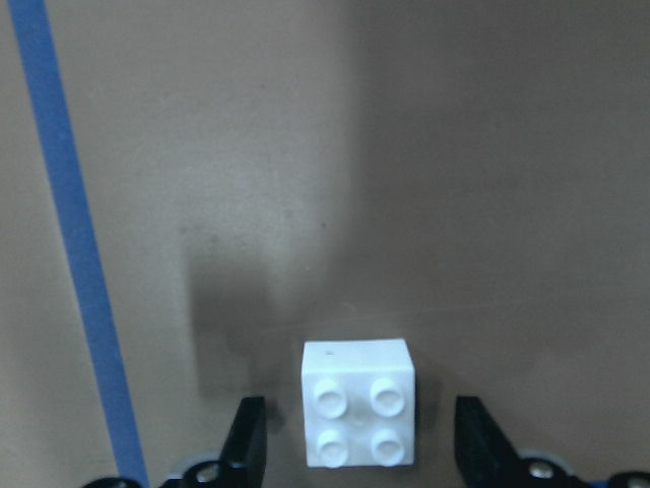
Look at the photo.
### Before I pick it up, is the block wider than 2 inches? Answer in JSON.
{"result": false}

